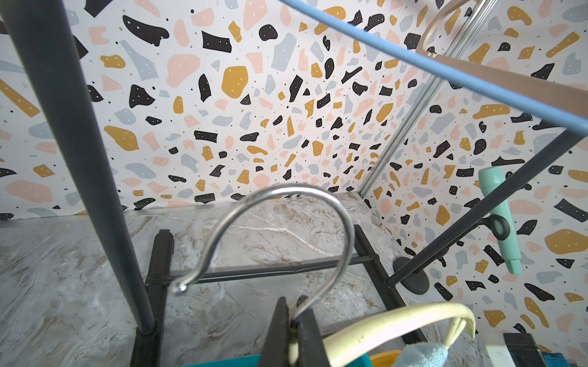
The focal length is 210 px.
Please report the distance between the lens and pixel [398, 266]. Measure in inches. ~26.4 in
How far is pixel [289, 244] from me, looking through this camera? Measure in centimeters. ~59.2 cm
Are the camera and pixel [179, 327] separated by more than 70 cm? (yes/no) no
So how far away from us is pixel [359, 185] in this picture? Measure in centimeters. ~92.9 cm
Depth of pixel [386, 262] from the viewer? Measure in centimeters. ~66.7 cm
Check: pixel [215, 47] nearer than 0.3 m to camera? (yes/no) no
